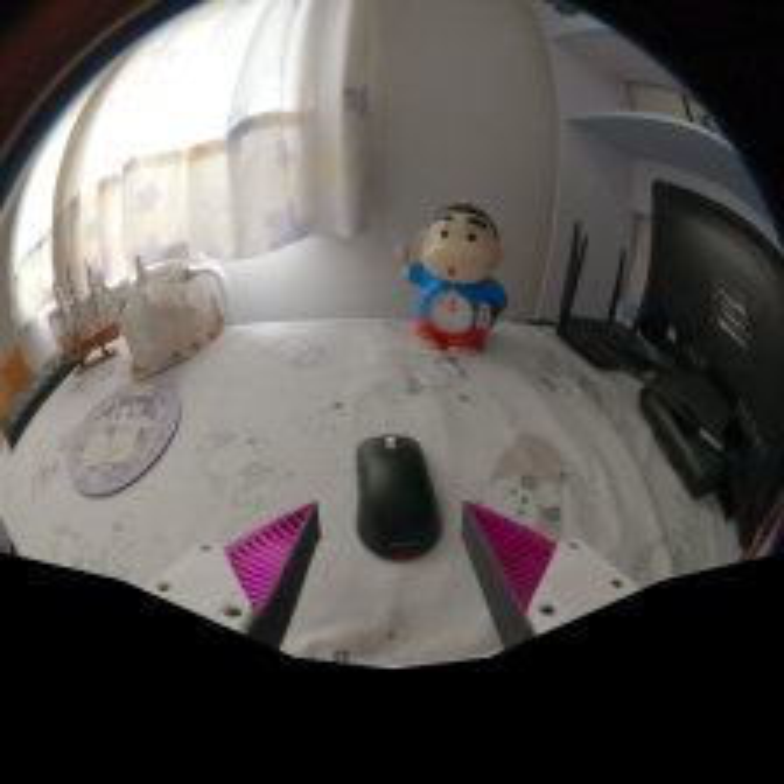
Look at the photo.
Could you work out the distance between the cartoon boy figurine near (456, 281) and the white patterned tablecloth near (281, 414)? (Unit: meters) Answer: 0.281 meters
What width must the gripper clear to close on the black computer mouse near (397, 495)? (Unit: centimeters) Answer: 6.3 centimeters
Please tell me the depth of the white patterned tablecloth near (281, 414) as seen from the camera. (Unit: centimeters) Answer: 33.7 centimeters
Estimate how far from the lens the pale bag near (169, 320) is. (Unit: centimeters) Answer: 37.9 centimeters
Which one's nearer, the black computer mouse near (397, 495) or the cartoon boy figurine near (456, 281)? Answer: The black computer mouse
